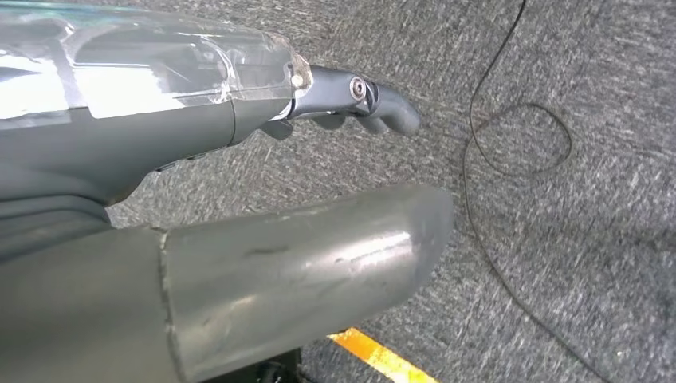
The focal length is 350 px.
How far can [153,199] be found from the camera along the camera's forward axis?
2.267ft

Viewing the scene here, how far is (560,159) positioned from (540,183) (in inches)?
1.75

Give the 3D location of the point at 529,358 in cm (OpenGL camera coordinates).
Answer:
(27.9, -24.8, -49.6)

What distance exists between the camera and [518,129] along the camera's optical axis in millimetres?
513

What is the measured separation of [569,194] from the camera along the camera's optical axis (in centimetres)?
49.1

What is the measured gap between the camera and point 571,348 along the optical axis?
48.1 centimetres

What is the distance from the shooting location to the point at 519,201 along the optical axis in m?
0.51

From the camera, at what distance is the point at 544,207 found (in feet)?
1.64

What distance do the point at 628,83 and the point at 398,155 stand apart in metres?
0.33

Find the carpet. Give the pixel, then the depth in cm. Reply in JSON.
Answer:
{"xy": [558, 239], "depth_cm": 49.3}

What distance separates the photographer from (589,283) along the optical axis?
47.7 centimetres

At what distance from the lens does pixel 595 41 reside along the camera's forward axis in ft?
1.58

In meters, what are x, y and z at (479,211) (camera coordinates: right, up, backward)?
(0.216, -0.035, -0.525)

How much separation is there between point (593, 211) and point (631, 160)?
0.08 metres

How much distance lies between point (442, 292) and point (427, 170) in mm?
192
